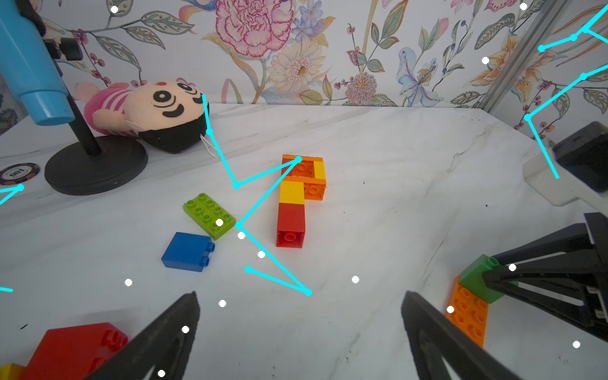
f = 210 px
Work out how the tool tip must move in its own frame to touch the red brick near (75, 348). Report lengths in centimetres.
left: 16, then down: 7, then forward: 2

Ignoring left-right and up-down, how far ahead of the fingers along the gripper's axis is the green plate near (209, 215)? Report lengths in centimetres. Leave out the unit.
15

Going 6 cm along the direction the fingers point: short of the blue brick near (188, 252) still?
yep

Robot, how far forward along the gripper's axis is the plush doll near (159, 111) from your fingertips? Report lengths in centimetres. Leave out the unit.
24

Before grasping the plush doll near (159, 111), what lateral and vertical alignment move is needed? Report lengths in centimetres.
left: 19, then up: 4

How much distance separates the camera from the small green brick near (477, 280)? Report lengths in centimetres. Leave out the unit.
22

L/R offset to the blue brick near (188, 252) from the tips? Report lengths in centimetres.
left: 12

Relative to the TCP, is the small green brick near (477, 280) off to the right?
yep

